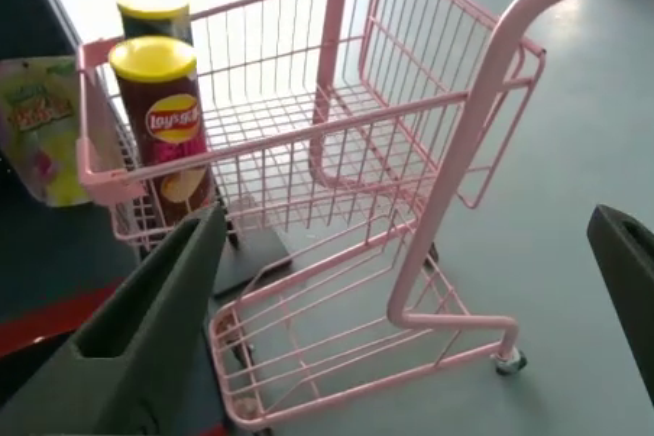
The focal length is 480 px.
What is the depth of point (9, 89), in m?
0.626
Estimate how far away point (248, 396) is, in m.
0.972
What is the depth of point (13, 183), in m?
0.737
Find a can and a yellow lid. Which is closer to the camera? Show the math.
Can: pixel (154, 9), depth ≈ 46.5 cm
Yellow lid: pixel (154, 60), depth ≈ 39.2 cm
Compare the depths: 39.2 < 46.5
Closer to the camera: yellow lid
